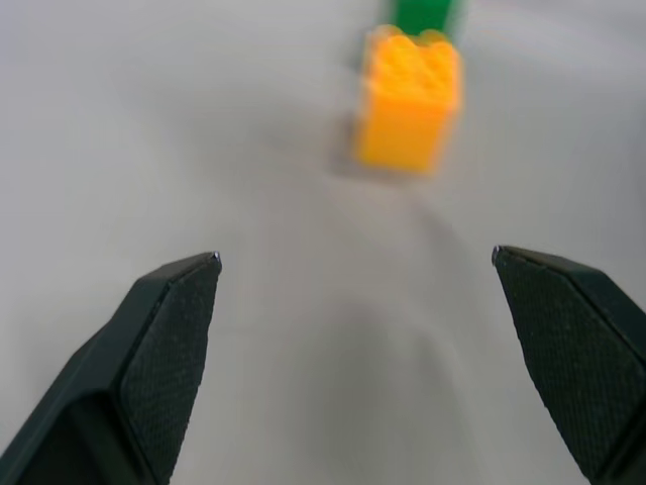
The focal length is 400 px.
| distance camera to the point at (601, 272) | 73 mm |
| the point at (372, 427) z distance from camera | 102 mm |
| camera range to the point at (344, 160) | 157 mm |
| depth at the point at (122, 322) | 64 mm |
| depth of the point at (143, 360) | 61 mm |
| camera depth of the point at (590, 289) | 69 mm |
| measured depth of the point at (409, 262) | 134 mm |
| point-to-point distance the point at (143, 360)–the point at (601, 272) | 81 mm |
